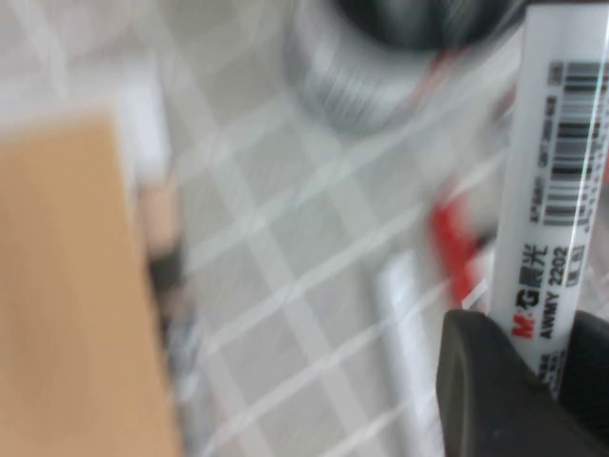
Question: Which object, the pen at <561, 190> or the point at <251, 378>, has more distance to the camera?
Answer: Looks like the point at <251, 378>.

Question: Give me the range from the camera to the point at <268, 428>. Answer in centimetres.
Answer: That's 29.6 centimetres.

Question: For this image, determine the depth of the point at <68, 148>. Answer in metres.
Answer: 0.282 metres or so.

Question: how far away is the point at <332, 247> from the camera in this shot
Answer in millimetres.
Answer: The depth is 302 millimetres.

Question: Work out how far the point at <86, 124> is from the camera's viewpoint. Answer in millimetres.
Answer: Roughly 283 millimetres from the viewpoint.

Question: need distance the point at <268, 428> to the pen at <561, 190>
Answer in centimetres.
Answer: 23.5 centimetres

